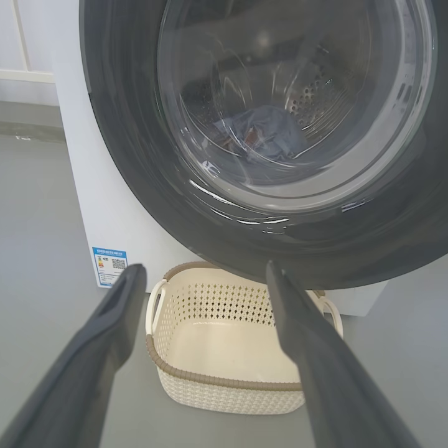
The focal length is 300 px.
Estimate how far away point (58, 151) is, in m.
1.069
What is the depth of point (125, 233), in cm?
53.2
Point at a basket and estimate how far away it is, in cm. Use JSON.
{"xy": [243, 355], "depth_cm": 54.6}
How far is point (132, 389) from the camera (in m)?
0.481
